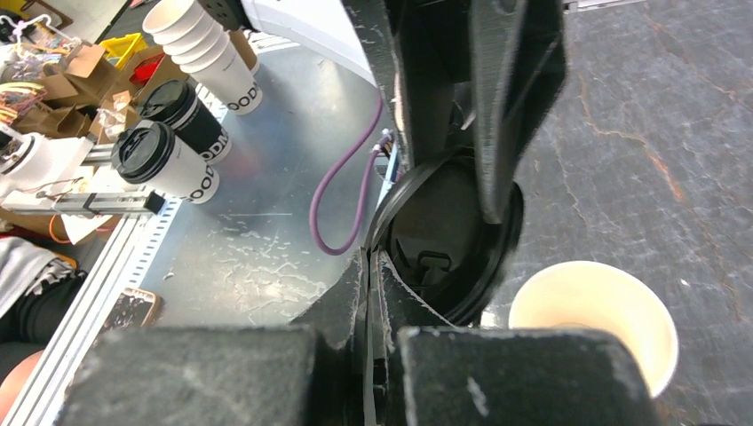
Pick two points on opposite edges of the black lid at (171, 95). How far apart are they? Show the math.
Real span ≈ 7.1 cm
Opposite edges: (148, 118), (185, 82)
Apparent span = √((185 − 148)² + (118 − 82)²) = 52 px
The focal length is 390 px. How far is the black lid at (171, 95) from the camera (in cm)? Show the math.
Depth = focal length × real span / apparent span = 390 × 7.1 / 52 = 53.2 cm
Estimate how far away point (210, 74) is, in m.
0.58
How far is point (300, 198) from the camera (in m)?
0.52
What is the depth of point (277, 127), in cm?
61.0
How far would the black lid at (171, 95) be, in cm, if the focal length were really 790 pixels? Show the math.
Depth = focal length × real span / apparent span = 790 × 7.1 / 52 = 107.9 cm
